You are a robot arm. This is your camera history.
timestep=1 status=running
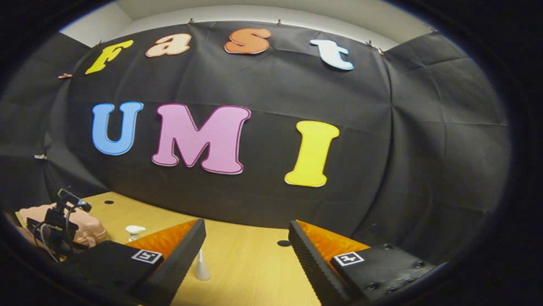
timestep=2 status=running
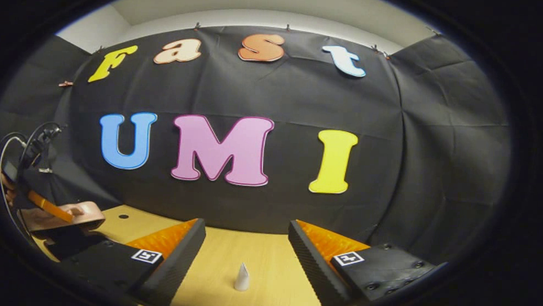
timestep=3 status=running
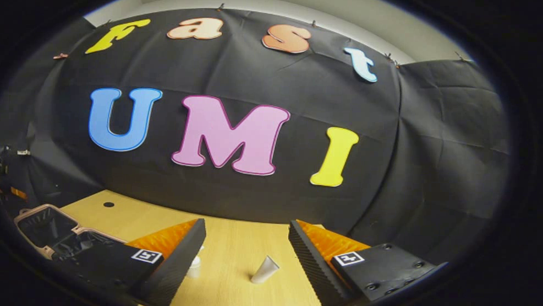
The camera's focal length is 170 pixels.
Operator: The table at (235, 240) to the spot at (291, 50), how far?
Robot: Estimated: 89.2 cm.
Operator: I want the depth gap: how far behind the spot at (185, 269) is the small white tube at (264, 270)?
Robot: It's 24.3 cm farther away.
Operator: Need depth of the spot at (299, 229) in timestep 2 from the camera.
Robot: Roughly 12.4 cm.
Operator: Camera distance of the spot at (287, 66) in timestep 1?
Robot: The depth is 58.0 cm.
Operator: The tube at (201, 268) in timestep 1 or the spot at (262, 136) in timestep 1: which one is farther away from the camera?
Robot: The spot at (262, 136) in timestep 1 is more distant.
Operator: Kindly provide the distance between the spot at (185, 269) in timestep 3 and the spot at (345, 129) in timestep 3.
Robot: Somewhere around 73.0 cm.
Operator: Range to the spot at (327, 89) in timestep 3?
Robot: I'd estimate 60.6 cm.
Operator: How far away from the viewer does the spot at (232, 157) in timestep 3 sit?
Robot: Maybe 58.8 cm.
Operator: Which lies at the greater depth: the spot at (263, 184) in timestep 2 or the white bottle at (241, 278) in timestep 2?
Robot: The spot at (263, 184) in timestep 2.
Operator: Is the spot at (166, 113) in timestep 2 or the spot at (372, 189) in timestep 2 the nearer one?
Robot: The spot at (166, 113) in timestep 2 is closer to the camera.
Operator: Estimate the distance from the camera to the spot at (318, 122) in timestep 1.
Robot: Around 61.3 cm.
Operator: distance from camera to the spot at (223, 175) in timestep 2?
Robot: The camera is 60.5 cm from the spot at (223, 175) in timestep 2.
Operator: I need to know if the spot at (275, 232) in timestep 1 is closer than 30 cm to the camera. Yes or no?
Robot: no
